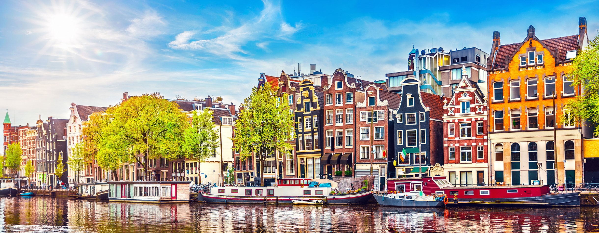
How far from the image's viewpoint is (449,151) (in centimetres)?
7825

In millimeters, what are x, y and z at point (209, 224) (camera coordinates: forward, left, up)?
(52688, 7553, -9123)

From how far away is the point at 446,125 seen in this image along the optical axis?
78.6 meters

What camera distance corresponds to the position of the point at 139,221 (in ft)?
189

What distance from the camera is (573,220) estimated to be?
4834 cm

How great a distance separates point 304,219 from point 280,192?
66.8 ft

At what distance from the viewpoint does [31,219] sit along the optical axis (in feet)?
208

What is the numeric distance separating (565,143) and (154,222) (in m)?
46.7

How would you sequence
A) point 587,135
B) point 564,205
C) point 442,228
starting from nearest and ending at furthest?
point 442,228
point 564,205
point 587,135

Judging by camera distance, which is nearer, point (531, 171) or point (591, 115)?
point (591, 115)

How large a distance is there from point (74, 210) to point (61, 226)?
68.6 feet

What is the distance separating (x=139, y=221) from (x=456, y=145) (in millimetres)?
40250

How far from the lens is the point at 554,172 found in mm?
72000

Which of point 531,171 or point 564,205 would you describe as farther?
point 531,171

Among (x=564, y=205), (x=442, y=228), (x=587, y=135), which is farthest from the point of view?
(x=587, y=135)

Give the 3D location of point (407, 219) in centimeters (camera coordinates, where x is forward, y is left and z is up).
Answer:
(5325, -916, -878)

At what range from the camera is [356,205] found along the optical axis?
2714 inches

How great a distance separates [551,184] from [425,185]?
15070mm

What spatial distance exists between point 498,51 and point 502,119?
355 inches

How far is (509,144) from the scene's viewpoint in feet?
247

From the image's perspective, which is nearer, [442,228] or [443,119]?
[442,228]

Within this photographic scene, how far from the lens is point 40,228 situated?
175ft

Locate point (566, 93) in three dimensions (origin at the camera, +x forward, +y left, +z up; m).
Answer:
(71.81, -30.60, 2.66)
